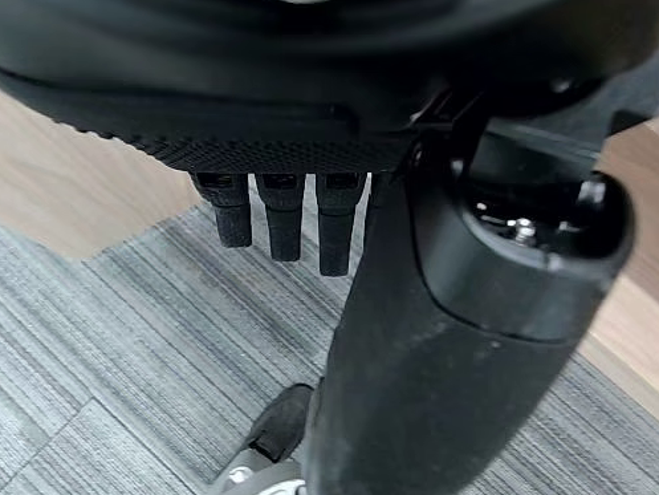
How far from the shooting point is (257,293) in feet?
1.937

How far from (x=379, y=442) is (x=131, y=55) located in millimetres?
75

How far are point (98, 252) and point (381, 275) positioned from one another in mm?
598

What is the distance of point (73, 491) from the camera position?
1.687 feet

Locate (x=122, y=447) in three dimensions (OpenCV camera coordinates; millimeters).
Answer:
(-272, 263, 530)

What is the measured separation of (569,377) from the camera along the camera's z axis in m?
0.600

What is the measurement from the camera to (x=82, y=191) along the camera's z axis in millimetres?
419

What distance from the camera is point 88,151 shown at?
0.370 metres

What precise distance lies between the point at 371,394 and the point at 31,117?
35.1 centimetres

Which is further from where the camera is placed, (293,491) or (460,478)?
(293,491)

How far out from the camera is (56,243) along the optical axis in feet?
1.575

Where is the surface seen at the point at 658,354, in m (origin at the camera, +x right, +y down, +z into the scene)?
(0.432, 0.141, 0.540)

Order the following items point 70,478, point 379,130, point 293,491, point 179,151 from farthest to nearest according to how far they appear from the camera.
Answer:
1. point 70,478
2. point 293,491
3. point 179,151
4. point 379,130

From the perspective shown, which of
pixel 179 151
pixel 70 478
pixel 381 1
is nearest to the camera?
pixel 381 1

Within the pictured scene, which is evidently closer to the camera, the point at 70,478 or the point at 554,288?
the point at 554,288

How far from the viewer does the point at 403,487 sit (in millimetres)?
80

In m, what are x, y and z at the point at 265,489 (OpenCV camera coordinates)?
(-0.035, 0.132, 0.224)

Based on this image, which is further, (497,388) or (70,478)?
(70,478)

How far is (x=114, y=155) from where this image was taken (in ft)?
1.300

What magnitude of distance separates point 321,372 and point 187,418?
190mm

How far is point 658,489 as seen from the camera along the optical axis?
57.1 centimetres

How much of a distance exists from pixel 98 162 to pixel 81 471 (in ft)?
1.330

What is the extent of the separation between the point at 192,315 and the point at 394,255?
0.559 meters
